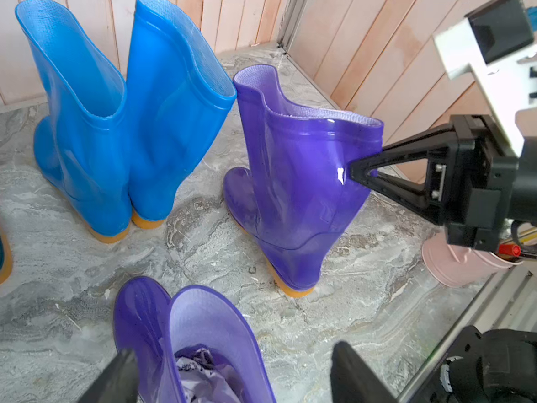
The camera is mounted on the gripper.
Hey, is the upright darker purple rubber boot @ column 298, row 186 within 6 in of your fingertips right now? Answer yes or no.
no
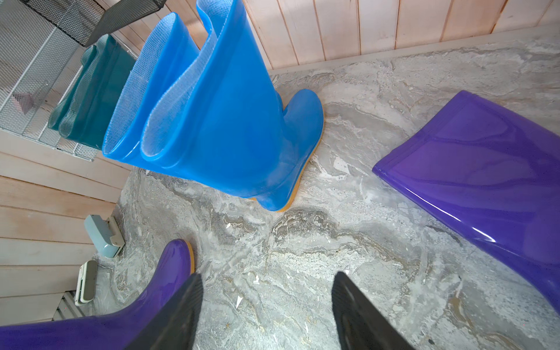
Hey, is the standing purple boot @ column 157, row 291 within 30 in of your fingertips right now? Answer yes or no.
yes
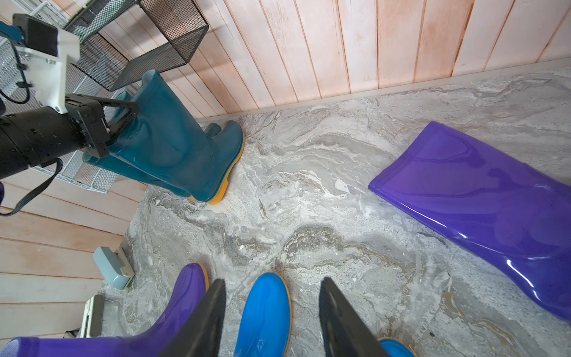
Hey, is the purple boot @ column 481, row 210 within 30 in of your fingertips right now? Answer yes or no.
yes
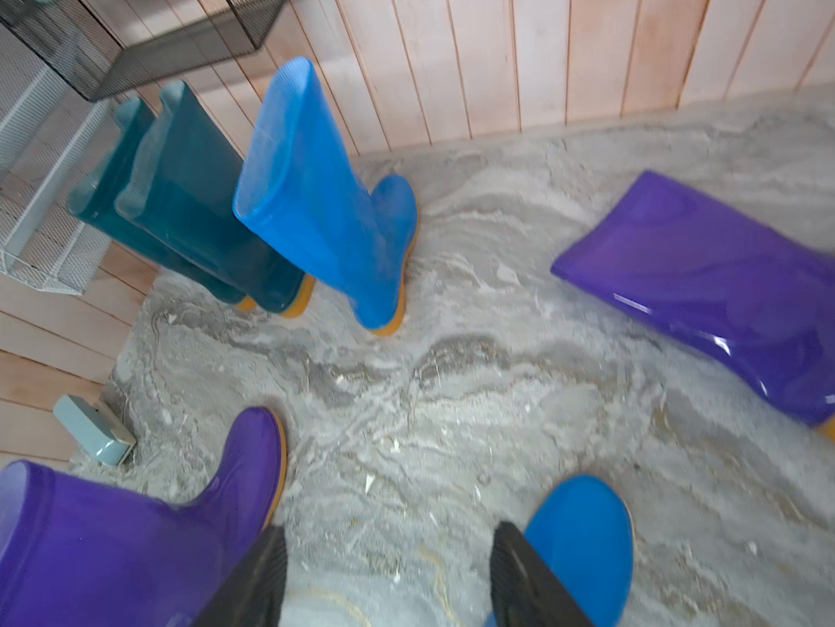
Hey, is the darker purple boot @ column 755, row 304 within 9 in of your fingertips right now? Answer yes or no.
no
